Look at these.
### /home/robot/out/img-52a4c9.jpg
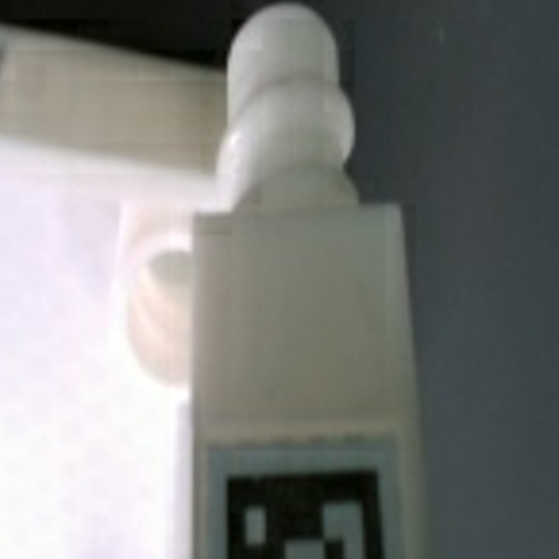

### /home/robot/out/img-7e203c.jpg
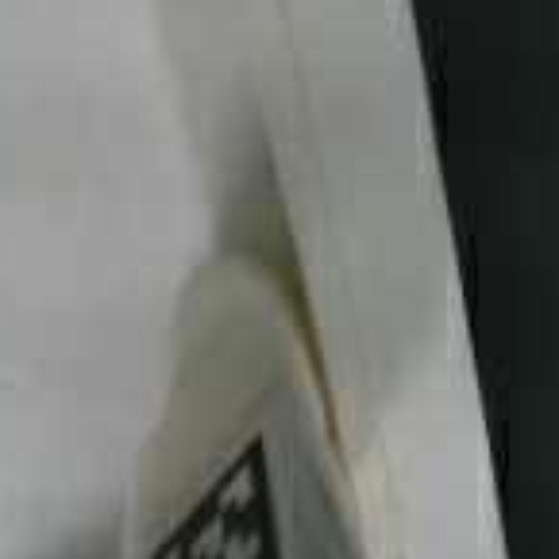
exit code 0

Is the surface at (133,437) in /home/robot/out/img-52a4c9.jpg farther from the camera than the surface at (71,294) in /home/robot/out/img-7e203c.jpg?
Yes.

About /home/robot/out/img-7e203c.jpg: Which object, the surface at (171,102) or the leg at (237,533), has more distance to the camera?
The surface at (171,102).

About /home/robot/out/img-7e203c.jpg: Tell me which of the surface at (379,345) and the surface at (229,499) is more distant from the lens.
The surface at (379,345).

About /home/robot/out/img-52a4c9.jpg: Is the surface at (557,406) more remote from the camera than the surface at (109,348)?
Yes.

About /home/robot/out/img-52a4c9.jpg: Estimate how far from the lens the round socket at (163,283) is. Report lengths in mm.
Approximately 166 millimetres.

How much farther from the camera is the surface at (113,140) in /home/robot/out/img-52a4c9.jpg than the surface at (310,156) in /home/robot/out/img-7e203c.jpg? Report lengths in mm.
31 millimetres.

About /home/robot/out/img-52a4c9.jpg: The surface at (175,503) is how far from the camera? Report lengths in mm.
Approximately 215 millimetres.

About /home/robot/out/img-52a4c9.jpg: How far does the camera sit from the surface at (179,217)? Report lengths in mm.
Approximately 146 millimetres.

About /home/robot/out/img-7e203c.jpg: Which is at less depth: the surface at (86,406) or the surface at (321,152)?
The surface at (321,152).

